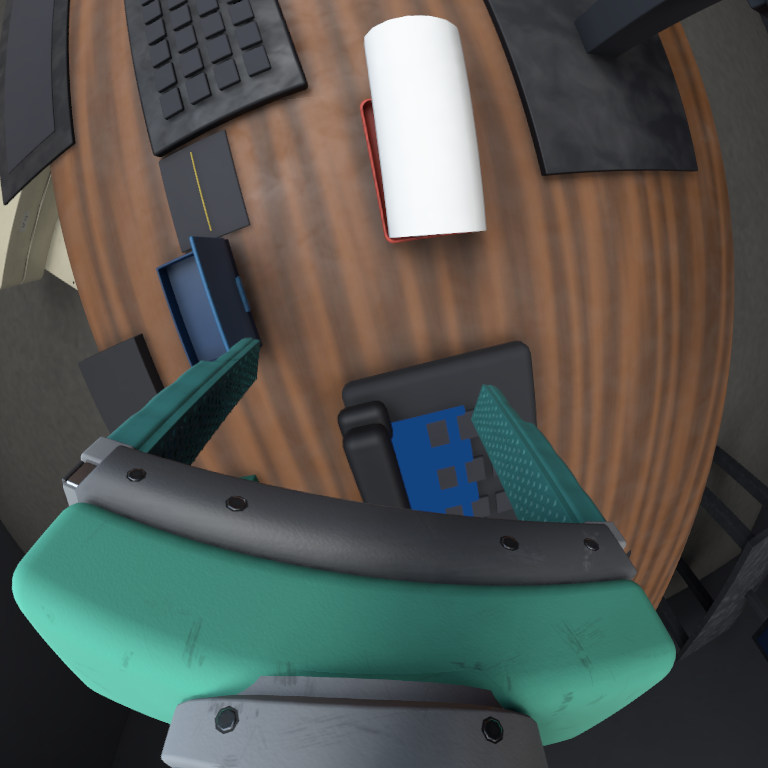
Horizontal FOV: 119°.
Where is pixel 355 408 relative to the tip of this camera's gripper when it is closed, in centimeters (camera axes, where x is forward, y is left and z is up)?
(17.7, 2.2, -2.7)

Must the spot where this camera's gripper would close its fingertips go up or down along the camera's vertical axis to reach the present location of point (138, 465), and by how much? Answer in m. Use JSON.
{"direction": "down", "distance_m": 0.020}

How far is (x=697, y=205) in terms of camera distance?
1.127 feet

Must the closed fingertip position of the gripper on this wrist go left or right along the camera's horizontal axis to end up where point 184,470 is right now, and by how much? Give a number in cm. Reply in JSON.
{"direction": "left", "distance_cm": 3.6}

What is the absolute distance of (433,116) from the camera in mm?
235

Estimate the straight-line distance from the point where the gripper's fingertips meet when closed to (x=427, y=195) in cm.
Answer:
16.2

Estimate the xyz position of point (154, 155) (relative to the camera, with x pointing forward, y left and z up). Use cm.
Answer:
(30.5, 25.9, 25.8)

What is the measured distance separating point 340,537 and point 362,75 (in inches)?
16.84

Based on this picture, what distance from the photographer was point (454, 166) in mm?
253

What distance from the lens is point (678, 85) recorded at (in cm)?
27.5

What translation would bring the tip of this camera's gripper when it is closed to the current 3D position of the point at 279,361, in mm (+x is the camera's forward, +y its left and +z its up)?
(210, 113, 25)

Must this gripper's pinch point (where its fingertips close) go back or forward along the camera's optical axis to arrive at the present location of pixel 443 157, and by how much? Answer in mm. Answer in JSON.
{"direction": "forward", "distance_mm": 41}

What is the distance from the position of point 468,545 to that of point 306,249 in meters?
0.363

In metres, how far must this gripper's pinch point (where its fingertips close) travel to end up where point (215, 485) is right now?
0.142

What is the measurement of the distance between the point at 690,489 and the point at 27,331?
2.306 metres

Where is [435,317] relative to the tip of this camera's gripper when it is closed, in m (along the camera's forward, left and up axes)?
(0.196, -0.065, 0.072)

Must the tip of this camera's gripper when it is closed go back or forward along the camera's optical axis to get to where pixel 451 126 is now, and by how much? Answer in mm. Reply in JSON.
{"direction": "forward", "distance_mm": 32}

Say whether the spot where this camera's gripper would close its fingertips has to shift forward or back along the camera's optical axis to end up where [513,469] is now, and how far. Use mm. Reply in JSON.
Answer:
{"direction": "back", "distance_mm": 59}

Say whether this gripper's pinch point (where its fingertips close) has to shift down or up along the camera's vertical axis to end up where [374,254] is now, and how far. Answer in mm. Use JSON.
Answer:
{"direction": "up", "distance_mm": 136}

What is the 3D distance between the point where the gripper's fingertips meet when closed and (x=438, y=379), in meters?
0.197
